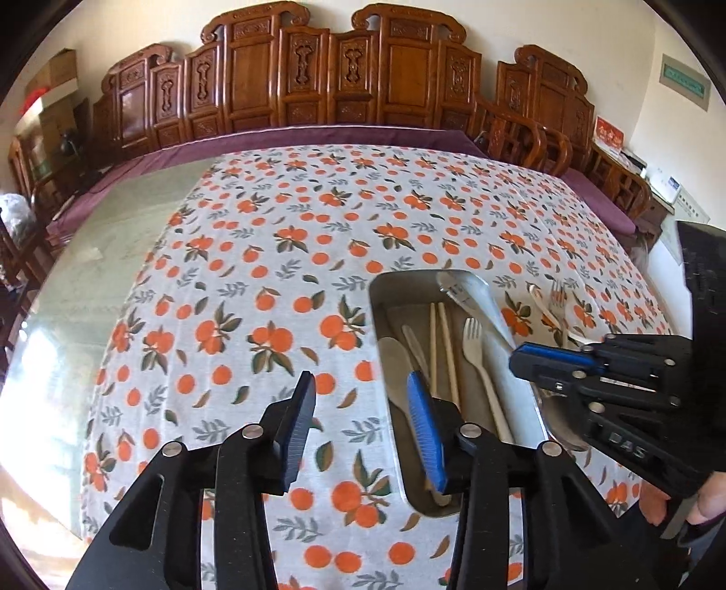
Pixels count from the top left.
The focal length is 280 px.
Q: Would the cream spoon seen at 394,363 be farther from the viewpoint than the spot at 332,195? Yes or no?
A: No
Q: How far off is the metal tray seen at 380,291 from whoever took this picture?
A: 271 mm
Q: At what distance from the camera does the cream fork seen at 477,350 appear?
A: 266 mm
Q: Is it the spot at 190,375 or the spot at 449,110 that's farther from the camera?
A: The spot at 449,110
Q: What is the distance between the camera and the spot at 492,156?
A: 933 mm
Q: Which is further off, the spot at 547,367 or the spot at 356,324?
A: The spot at 356,324
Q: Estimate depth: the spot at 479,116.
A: 974 mm
